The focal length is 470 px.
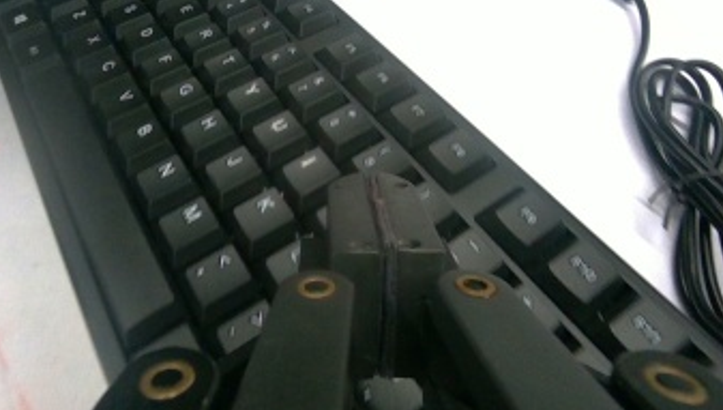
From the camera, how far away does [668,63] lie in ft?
0.628

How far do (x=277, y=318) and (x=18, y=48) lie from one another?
0.177m

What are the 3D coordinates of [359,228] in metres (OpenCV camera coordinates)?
(-0.001, 0.004, 0.083)

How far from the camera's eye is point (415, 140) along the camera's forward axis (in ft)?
0.482

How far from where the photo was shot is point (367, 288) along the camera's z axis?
78mm

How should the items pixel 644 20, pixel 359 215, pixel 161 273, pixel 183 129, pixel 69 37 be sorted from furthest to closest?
pixel 644 20
pixel 69 37
pixel 183 129
pixel 161 273
pixel 359 215

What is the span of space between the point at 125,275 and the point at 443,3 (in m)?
0.182

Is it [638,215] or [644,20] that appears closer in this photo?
[638,215]

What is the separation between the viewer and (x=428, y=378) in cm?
7.9

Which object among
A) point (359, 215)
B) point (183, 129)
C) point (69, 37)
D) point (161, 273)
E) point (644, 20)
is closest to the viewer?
point (359, 215)

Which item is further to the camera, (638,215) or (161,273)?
(638,215)

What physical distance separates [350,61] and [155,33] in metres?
0.077

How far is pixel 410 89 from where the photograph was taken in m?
0.158

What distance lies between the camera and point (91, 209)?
0.434ft

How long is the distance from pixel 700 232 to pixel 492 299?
0.123 meters

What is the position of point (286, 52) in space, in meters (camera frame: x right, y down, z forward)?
(-0.027, -0.055, 0.166)

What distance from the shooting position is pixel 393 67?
0.534 feet

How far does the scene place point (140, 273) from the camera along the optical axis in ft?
0.400

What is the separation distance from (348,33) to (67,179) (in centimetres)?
11.1

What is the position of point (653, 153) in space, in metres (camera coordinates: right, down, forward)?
(0.104, -0.019, 0.174)

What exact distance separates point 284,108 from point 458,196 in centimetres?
6.4

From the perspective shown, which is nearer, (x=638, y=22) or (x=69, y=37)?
(x=69, y=37)

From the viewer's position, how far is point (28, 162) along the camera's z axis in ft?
0.479
